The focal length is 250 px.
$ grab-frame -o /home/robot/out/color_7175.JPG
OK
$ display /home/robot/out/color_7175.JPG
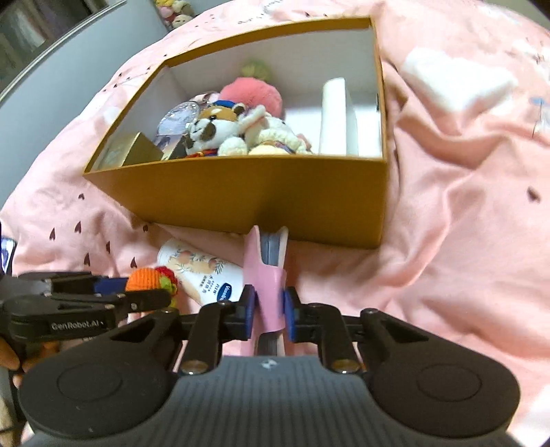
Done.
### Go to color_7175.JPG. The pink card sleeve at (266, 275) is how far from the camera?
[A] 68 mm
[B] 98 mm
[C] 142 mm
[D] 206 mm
[C] 142 mm

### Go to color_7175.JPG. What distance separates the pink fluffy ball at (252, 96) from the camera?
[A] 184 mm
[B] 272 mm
[B] 272 mm

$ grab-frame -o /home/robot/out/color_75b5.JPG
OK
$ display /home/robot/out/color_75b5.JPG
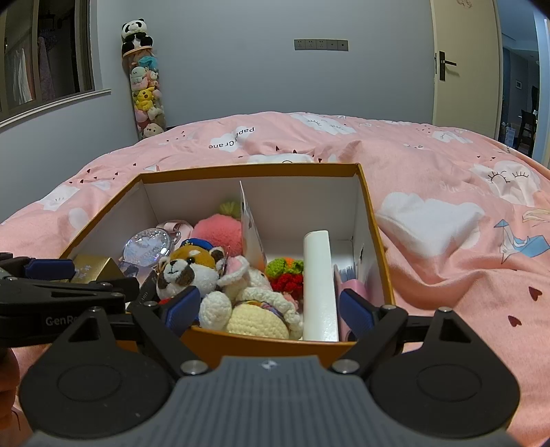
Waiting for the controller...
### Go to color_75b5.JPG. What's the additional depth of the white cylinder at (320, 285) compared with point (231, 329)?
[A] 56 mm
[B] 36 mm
[B] 36 mm

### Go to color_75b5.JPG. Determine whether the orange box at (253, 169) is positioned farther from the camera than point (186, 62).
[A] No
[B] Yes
[A] No

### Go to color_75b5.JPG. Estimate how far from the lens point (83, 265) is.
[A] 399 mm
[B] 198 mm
[B] 198 mm

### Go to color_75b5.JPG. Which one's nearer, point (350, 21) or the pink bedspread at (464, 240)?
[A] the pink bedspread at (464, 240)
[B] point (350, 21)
[A] the pink bedspread at (464, 240)

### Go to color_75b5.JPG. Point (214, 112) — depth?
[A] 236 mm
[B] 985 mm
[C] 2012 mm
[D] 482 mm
[C] 2012 mm

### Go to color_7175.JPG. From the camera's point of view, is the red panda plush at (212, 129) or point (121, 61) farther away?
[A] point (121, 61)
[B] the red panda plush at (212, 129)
[A] point (121, 61)

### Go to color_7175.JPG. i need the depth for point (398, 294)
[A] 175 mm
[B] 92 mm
[A] 175 mm

